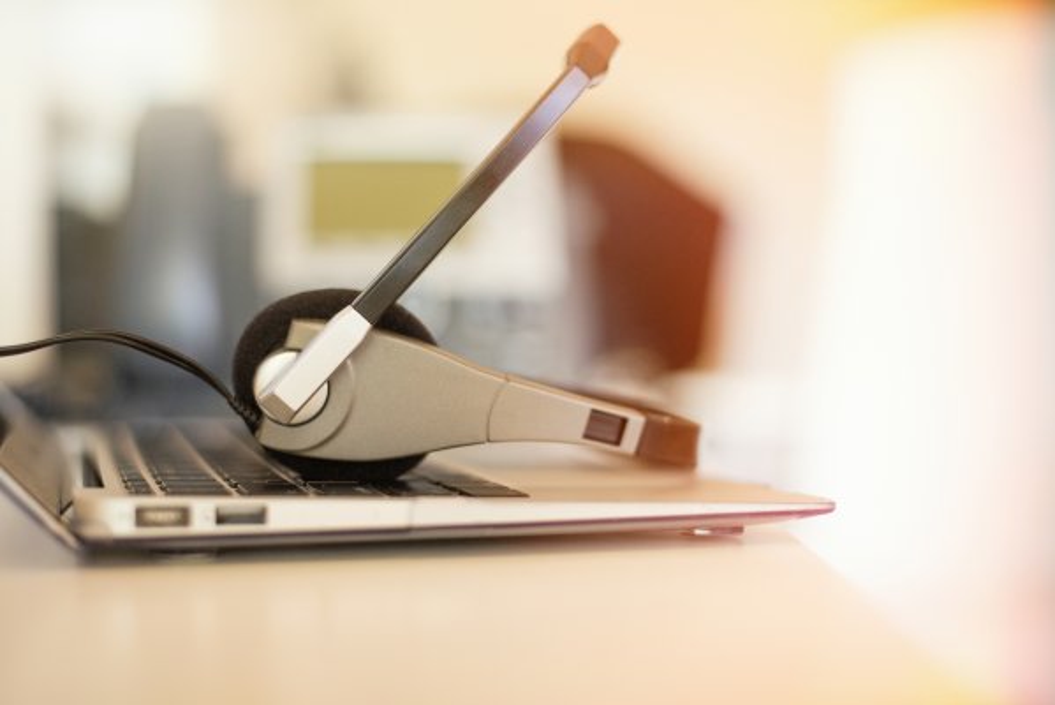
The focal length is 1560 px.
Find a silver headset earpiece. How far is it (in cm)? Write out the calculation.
Pixel: (451, 408)
Edges: (254, 383), (698, 432)
Size in pixels = sqrt((698 - 254)^2 + (432 - 383)^2) = 447 px
Actual size: about 11.9 cm
Distance from the camera = focal length * actual size / size in pixels = 1560 * 11.9 / 447 = 41.5 cm
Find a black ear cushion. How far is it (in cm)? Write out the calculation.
Pixel: (273, 341)
Edges: (282, 300), (368, 480)
Size in pixels = sqrt((368 - 282)^2 + (480 - 300)^2) = 199 px
Actual size: about 5.4 cm
Distance from the camera = focal length * actual size / size in pixels = 1560 * 5.4 / 199 = 42.3 cm
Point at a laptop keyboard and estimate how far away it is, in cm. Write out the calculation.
Pixel: (254, 471)
Edges: (113, 453), (525, 496)
Size in pixels = sqrt((525 - 113)^2 + (496 - 453)^2) = 414 px
Actual size: about 11.9 cm
Distance from the camera = focal length * actual size / size in pixels = 1560 * 11.9 / 414 = 44.8 cm
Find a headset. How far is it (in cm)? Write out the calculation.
Pixel: (397, 363)
Edges: (0, 353), (693, 422)
Size in pixels = sqrt((693 - 0)^2 + (422 - 353)^2) = 696 px
Actual size: about 18.5 cm
Distance from the camera = focal length * actual size / size in pixels = 1560 * 18.5 / 696 = 41.5 cm
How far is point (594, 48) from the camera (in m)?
0.427
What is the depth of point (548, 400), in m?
0.422
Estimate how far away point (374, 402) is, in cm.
41.1
